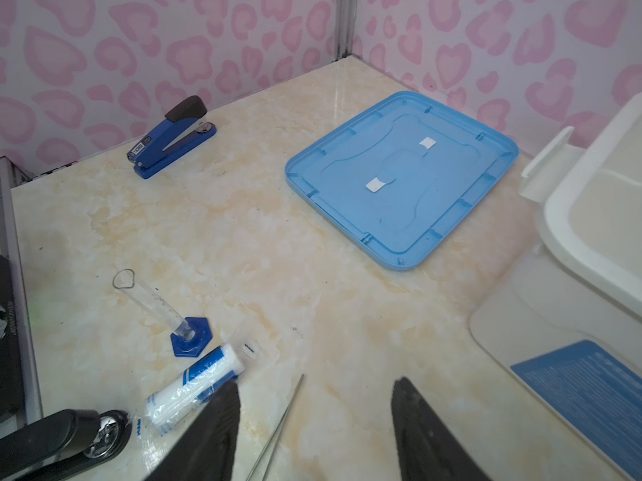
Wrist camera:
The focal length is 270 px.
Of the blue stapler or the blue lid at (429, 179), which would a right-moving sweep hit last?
The blue lid.

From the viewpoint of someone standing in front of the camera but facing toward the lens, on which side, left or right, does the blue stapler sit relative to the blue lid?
Right.

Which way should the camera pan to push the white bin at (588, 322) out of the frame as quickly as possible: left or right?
Left.

